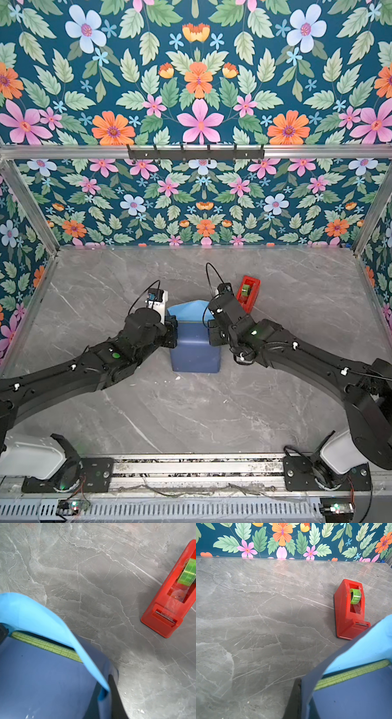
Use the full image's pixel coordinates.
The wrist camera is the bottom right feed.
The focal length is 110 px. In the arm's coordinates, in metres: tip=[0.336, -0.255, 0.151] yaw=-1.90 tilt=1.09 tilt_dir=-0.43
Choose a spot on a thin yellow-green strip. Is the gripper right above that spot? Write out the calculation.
Thin yellow-green strip: at (351, 674)
Spot straight below the gripper: (286, 696)
Error right in the image ≈ 0.059 m
Error up in the image ≈ 0.013 m
Image right, in the arm's axes = (cos(yaw), sin(yaw)) = (cos(-1.90), sin(-1.90)) = (-0.323, -0.946)
Image up, in the arm's axes = (-sin(yaw), cos(yaw)) = (0.946, -0.323)
Move = error right × image right + error up × image up = 0.059 × (-0.323, -0.946) + 0.013 × (0.946, -0.323) = (-0.007, -0.060) m
Goal = tip + move = (0.336, -0.255) + (-0.007, -0.060) = (0.329, -0.315) m
Length of the move = √((-0.007)² + (-0.060)²) = 0.060 m
Lined up (within 0.02 m)? 0.060 ≥ 0.02, so no
